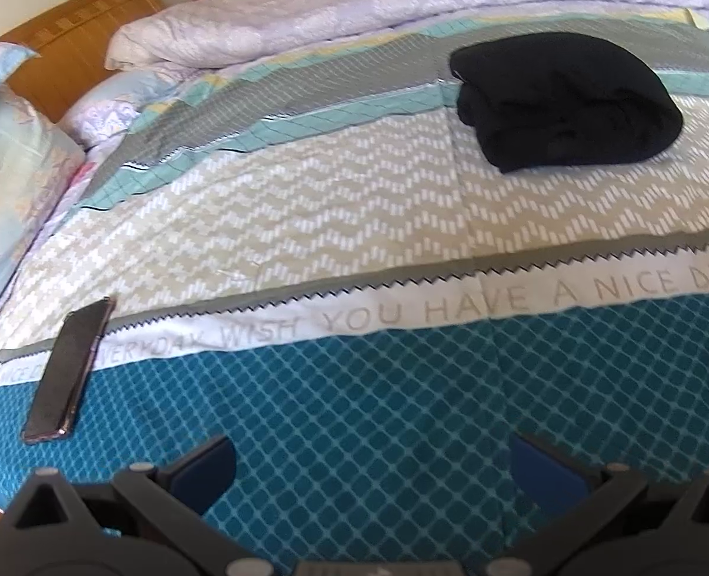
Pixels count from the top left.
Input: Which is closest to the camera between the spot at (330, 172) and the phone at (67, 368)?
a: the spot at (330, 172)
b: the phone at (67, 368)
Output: b
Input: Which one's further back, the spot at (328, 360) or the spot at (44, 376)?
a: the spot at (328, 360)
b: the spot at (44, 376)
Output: b
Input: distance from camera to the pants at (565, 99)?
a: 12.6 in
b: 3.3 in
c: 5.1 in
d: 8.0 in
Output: a
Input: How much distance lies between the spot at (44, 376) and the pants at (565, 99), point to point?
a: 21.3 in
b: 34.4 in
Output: a
